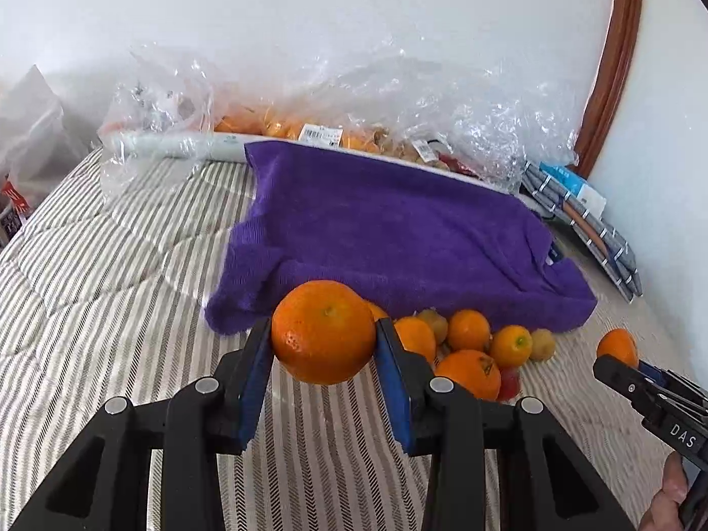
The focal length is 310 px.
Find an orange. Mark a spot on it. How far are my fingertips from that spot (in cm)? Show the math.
Where the fingertips would meet: at (323, 326), depth ≈ 13.1 cm
Orange: at (323, 330), depth ≈ 10.3 cm
Forward = object depth - fingertip depth = 10.3 - 13.1 = -2.8 cm
Right of the fingertips ≈ 0.0 cm
Down from the fingertips ≈ -0.6 cm
Total distance = √(forward² + right² + down²) = √((-2.8)² + 0.0² + (-0.6)²) = 2.9 cm
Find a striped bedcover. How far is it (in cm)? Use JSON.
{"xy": [90, 310], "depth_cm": 16.5}
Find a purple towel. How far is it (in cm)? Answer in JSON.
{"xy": [411, 239], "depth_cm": 29.4}
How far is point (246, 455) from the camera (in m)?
0.13
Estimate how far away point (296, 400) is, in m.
0.16
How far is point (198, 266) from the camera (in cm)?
22.1
